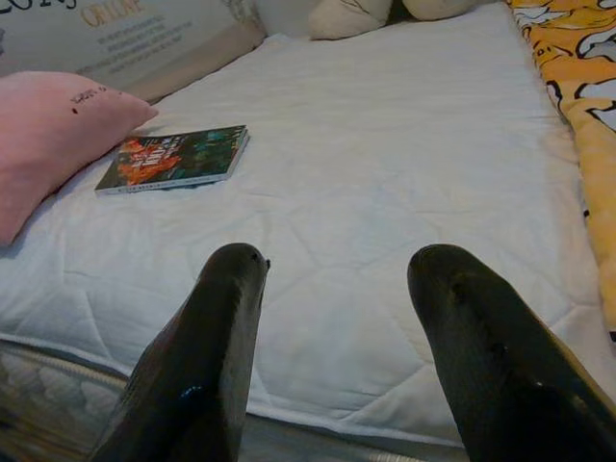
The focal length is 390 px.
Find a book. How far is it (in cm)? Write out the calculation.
Position in the image: (174, 157)
Edges: (108, 167), (240, 153)
Apparent size = √((240 − 108)² + (167 − 153)²) = 133 px
Actual size ≈ 19.8 cm
Depth = focal length × actual size / apparent size = 390 × 19.8 / 133 = 58.1 cm
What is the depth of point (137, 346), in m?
0.369
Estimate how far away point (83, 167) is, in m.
0.616
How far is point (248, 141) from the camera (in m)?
0.607
